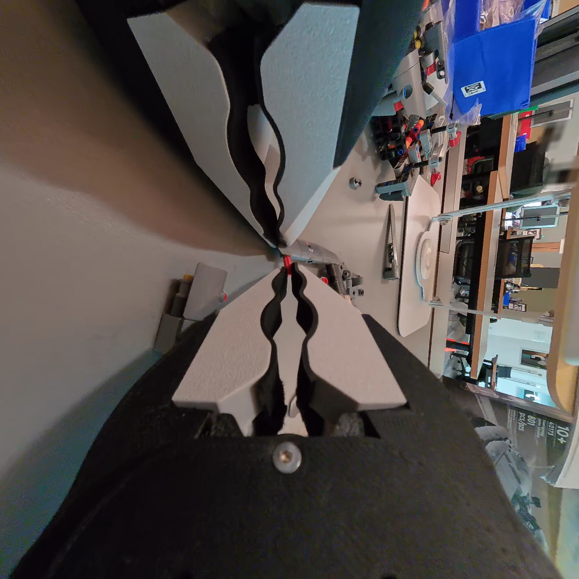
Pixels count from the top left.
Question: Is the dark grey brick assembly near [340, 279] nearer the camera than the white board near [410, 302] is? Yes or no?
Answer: Yes.

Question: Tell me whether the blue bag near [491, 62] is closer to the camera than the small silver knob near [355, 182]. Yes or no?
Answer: No.

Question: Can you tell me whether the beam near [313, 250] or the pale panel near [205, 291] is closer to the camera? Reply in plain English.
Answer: Looking at the beam near [313, 250] and the pale panel near [205, 291], what sits nearer the lens is the pale panel.

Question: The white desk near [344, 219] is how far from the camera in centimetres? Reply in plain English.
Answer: From the lens, the white desk near [344, 219] is about 21.2 cm away.

